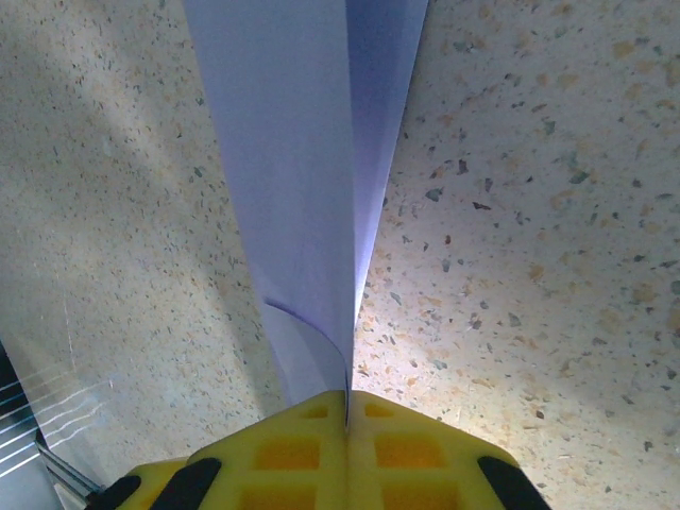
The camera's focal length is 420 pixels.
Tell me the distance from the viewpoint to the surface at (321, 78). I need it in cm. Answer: About 11.0 cm.
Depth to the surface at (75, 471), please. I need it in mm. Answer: About 489 mm.
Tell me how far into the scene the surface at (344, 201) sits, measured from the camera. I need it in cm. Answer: About 11.9 cm.
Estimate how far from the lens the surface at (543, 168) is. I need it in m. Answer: About 0.086 m.
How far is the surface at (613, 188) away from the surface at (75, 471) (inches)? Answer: About 24.0 in.
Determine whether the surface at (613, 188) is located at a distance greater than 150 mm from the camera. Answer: No.
